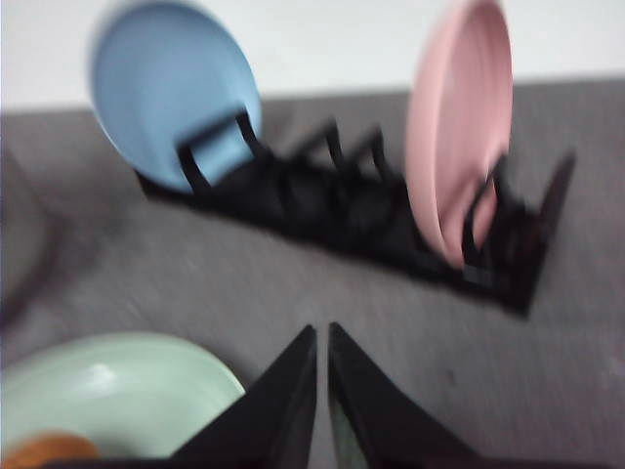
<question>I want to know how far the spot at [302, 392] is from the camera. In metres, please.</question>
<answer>0.088 m</answer>
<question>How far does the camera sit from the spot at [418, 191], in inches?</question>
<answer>10.6 in</answer>
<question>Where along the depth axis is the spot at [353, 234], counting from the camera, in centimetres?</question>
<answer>37.5 cm</answer>
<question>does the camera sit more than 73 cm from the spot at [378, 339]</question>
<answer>nope</answer>
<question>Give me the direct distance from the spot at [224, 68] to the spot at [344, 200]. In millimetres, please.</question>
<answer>220 mm</answer>
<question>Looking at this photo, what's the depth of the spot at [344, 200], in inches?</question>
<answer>16.6 in</answer>
